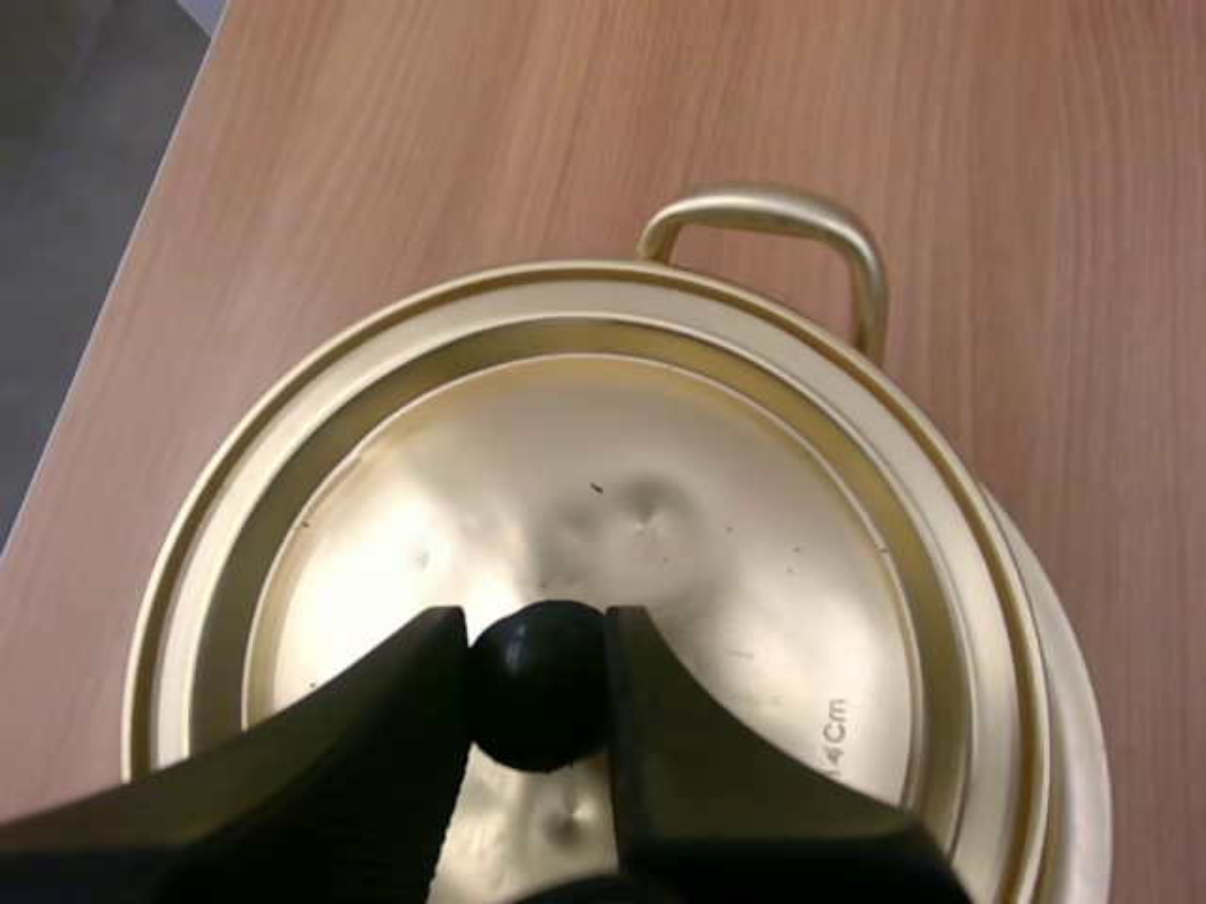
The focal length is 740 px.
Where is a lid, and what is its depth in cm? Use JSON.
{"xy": [600, 434], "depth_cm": 14.5}
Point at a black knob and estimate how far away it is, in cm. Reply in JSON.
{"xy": [537, 663], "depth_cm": 11.5}
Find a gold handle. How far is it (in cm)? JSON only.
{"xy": [743, 206], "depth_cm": 13.7}
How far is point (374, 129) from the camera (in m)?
0.272
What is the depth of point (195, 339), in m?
0.259
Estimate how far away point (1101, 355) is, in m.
0.206
